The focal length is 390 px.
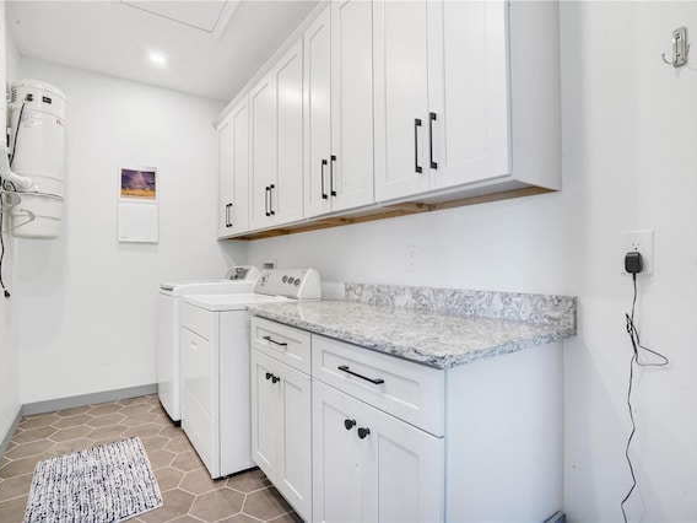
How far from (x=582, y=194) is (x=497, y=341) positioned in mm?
614

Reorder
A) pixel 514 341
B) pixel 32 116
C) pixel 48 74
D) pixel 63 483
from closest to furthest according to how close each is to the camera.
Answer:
1. pixel 514 341
2. pixel 63 483
3. pixel 32 116
4. pixel 48 74

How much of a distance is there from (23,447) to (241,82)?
2.87 metres

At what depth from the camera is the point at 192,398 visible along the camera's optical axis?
219 cm

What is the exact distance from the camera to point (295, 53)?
2154 mm

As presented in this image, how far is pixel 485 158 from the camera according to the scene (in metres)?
1.19

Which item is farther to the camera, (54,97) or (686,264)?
(54,97)

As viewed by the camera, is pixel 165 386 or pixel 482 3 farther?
pixel 165 386

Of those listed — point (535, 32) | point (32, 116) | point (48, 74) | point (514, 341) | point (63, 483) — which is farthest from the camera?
point (48, 74)

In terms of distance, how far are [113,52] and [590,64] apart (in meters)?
2.90

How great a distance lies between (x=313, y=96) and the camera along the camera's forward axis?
200 centimetres

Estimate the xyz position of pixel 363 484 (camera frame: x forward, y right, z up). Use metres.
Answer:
(1.15, 0.05, -0.66)

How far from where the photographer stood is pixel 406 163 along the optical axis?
1.46 metres

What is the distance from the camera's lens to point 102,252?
299 centimetres

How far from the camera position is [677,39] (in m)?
1.08

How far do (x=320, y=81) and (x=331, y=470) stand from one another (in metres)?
1.72

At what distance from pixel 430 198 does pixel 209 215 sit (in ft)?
8.24

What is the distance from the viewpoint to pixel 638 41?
116 cm

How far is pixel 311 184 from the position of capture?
80.5 inches

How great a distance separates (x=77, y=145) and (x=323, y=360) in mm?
2770

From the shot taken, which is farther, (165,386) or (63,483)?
(165,386)

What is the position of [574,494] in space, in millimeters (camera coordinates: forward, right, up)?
(1300, 754, -775)

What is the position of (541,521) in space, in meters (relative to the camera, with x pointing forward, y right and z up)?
(1.23, 0.61, -0.82)
